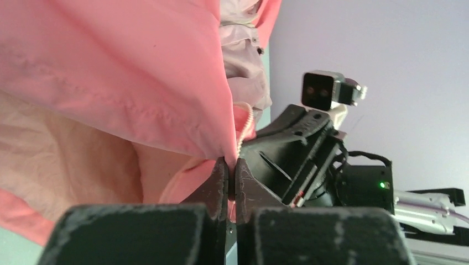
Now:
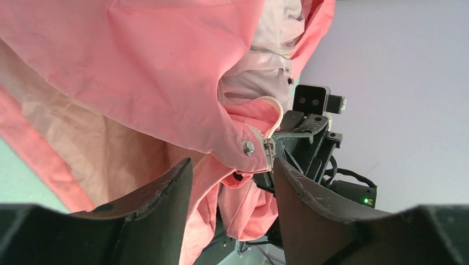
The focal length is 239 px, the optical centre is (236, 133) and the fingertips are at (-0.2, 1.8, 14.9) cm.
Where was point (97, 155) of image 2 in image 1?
[55, 179]
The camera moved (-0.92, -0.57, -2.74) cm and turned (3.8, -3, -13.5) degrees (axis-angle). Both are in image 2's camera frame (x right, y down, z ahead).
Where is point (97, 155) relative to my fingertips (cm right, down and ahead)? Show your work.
Match in image 1: (55, 179)
Lens distortion: small
Without the rotation = (55, 179) rotated by (-3.8, 3, 13.5) degrees = (65, 152)
Disparity in x = 65 - 97 = -32 px
Pixels from centre = 65 - 236 = -171 px
Depth = (focal length * move right - pixels from centre * move ahead) / disparity = (239 * (-0.92) - (-171) * (-2.74)) / (-32) = (-219.88 - 468.54) / (-32) = -688.42 / (-32) = 21.5 cm
Right of the camera: about -12.7 cm
Down from the camera: about 2.1 cm
From the fingertips = (right, down, depth) - fingertips = (-12.7, 2.1, 21.5) - (-0.2, 1.8, 14.9) = (-12.5, 0.3, 6.6) cm
Between the fingers? no
